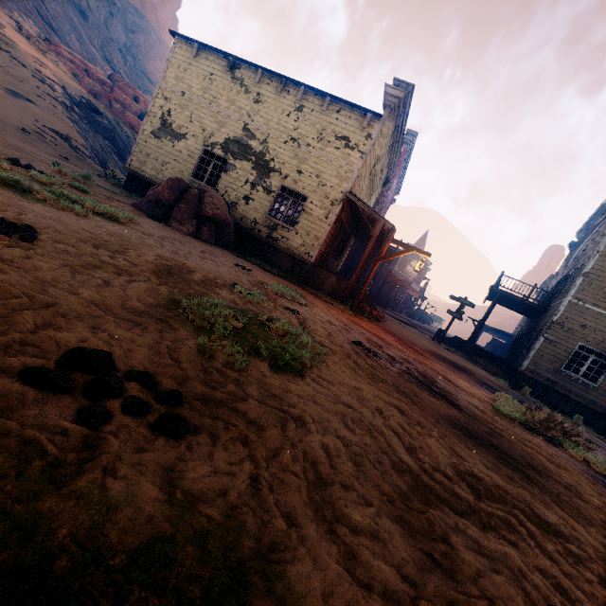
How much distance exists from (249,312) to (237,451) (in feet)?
10.2

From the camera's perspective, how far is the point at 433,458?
2793 millimetres

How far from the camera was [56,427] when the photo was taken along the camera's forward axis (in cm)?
125

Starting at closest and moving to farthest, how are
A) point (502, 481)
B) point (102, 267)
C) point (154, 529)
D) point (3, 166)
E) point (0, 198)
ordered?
1. point (154, 529)
2. point (502, 481)
3. point (102, 267)
4. point (0, 198)
5. point (3, 166)

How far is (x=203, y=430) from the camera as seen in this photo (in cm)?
171

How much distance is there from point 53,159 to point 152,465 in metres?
15.4

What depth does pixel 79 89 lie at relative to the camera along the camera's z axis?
24688 millimetres

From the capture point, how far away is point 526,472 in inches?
146

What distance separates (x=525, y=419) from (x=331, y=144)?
1115 centimetres

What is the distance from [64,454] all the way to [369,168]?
1484 centimetres

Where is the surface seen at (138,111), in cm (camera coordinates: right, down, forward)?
(-1921, -2243, 3544)

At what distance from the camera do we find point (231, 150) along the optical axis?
1310cm

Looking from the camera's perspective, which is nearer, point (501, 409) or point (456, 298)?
point (501, 409)

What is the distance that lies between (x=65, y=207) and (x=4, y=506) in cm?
577

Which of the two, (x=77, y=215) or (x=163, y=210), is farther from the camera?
(x=163, y=210)

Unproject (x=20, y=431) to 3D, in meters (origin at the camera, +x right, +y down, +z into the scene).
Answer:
(-1.05, 0.48, 1.12)

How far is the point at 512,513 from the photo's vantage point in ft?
8.21

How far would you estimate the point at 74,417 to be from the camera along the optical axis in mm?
1359

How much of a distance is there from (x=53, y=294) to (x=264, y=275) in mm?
7628

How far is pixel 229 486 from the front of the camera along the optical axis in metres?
1.40

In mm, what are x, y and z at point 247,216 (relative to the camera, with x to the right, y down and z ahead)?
(-2392, -3742, 13086)

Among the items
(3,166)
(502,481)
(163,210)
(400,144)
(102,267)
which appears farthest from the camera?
(400,144)

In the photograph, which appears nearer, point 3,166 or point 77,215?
point 77,215
